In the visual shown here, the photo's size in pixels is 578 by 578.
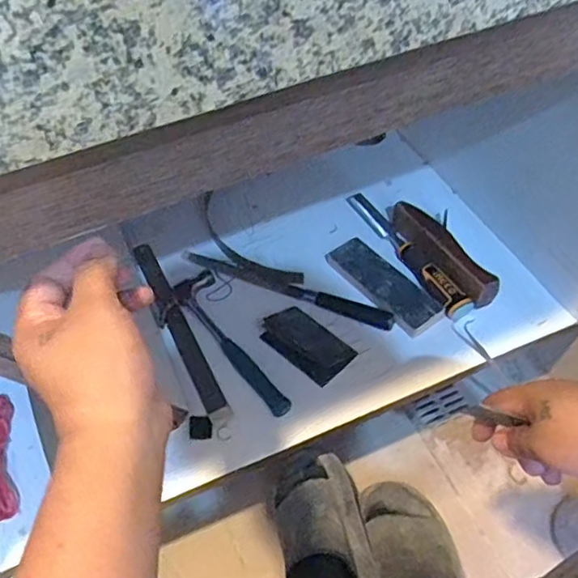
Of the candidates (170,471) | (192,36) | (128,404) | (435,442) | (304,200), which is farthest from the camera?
(304,200)

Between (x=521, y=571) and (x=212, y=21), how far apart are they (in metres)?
0.773

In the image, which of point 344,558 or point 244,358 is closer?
point 344,558

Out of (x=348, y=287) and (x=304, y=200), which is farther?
(x=304, y=200)

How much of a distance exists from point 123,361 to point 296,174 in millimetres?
722

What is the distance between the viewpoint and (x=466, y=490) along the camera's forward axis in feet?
2.758

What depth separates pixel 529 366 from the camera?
935 millimetres

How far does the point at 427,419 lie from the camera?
91.7 cm

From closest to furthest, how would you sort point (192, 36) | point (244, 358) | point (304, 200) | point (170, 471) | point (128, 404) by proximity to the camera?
1. point (192, 36)
2. point (128, 404)
3. point (170, 471)
4. point (244, 358)
5. point (304, 200)

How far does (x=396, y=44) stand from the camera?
32.7 cm

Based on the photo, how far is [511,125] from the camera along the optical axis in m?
0.768

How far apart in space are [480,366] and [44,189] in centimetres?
61.7

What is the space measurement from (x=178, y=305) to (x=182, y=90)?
0.582 m

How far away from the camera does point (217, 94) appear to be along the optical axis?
0.998ft

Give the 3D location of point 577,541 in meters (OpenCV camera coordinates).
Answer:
(0.381, 0.333, 0.794)

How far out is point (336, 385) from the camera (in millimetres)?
784

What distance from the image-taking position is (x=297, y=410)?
0.752 metres

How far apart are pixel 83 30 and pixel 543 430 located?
0.378m

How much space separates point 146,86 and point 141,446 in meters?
0.177

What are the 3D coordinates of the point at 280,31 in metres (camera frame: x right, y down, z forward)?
(-0.004, -0.125, 0.293)

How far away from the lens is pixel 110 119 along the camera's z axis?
0.950 ft

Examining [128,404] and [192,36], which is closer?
[192,36]

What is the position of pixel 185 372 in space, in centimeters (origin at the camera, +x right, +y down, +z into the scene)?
(-13.4, 10.9, 78.4)
